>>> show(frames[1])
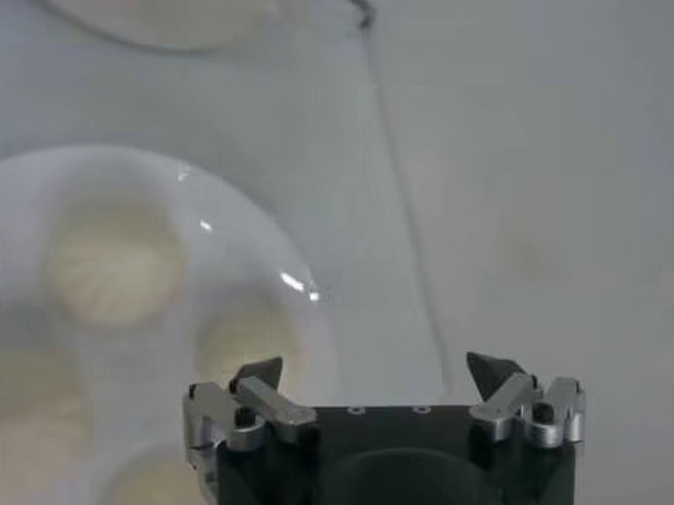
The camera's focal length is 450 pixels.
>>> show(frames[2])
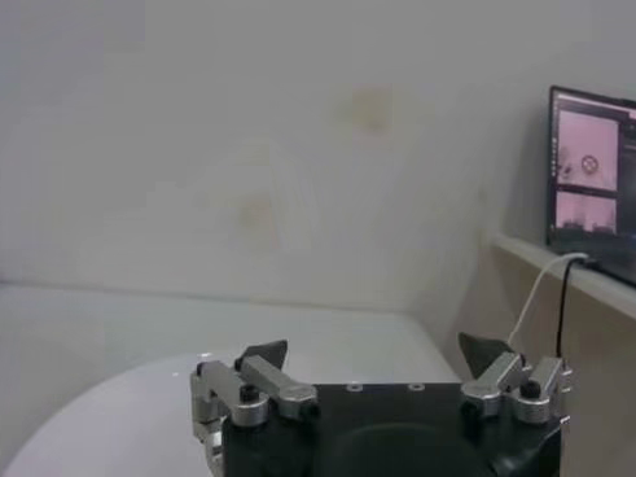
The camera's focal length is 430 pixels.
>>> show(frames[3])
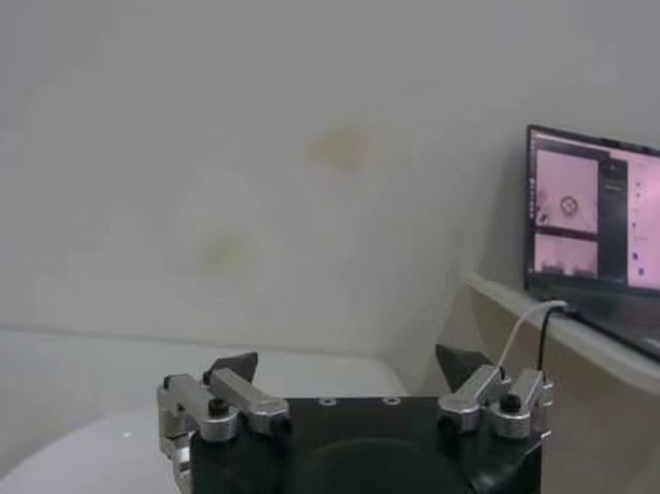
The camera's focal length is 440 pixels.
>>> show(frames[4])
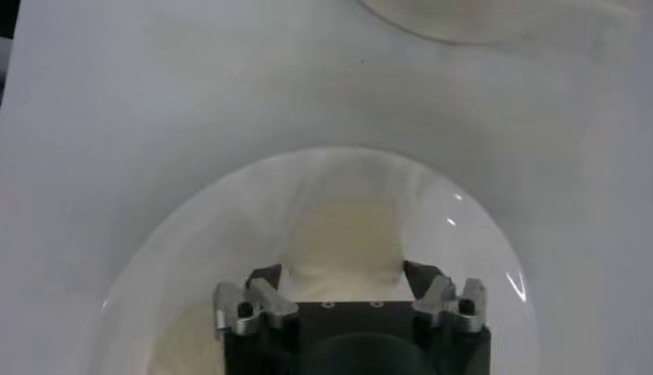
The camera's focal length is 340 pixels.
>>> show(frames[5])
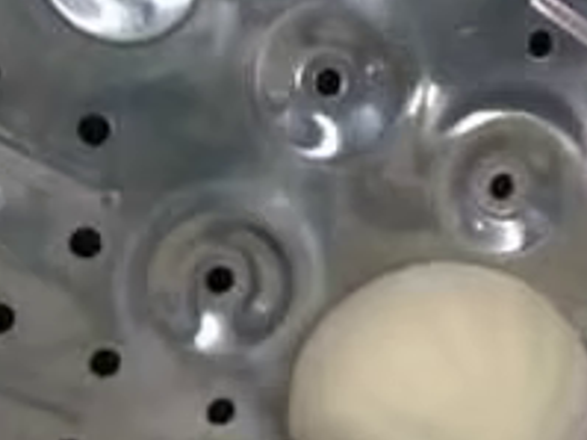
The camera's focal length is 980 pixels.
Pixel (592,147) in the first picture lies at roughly 44 centimeters from the camera.
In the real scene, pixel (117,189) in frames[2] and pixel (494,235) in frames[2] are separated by 60 centimeters, point to point.
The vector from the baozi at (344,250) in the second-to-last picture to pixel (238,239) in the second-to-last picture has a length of 7 centimeters.
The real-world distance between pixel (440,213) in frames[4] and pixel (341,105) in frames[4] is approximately 11 centimeters.
